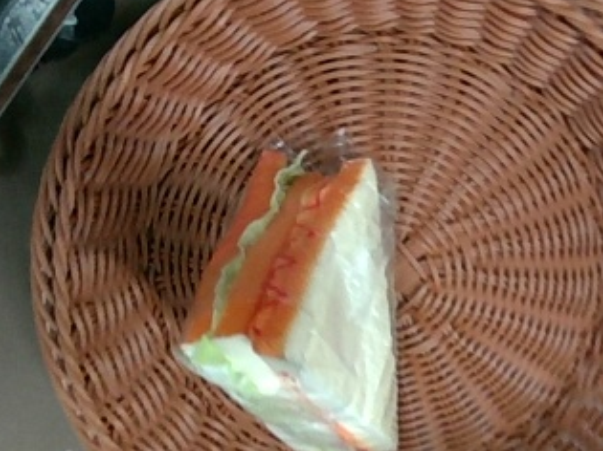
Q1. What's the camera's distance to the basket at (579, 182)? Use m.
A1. about 0.333 meters

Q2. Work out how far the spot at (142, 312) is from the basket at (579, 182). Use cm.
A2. about 21.2 centimeters

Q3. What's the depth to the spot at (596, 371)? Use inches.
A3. about 13.4 inches

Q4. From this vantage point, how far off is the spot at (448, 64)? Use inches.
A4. about 13.0 inches

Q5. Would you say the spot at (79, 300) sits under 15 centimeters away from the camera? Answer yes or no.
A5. no

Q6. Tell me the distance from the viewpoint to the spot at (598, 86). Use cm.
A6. about 30.2 centimeters

